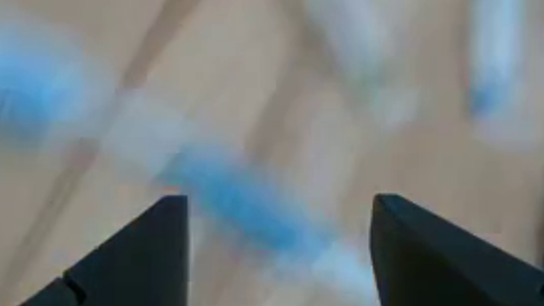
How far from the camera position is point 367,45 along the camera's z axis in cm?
26.2

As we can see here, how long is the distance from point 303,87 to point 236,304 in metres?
0.079

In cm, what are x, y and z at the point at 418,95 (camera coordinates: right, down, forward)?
(6.1, -2.5, 28.1)

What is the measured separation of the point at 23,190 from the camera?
16.0 centimetres

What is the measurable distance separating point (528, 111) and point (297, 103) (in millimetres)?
168

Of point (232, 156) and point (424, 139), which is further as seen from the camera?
point (424, 139)

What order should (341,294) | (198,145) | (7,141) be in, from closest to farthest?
(7,141) → (198,145) → (341,294)

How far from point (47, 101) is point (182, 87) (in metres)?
0.044

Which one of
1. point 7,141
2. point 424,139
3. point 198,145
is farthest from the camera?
point 424,139

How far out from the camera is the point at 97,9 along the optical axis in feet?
0.587

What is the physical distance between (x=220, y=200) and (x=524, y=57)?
21.8 cm

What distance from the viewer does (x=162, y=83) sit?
192mm

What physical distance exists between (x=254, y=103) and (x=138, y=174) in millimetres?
52

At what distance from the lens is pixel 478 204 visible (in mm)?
302

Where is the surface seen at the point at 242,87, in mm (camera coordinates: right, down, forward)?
(-10, -22, 214)

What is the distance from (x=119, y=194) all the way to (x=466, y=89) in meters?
0.188

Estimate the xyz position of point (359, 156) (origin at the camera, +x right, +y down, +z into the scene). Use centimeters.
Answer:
(3.2, 0.1, 25.0)

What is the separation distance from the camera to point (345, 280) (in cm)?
23.7

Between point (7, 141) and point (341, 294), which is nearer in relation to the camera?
point (7, 141)

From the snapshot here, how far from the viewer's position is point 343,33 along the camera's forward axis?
0.825 ft

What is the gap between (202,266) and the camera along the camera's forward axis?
7.69 inches

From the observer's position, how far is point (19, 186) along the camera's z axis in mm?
159
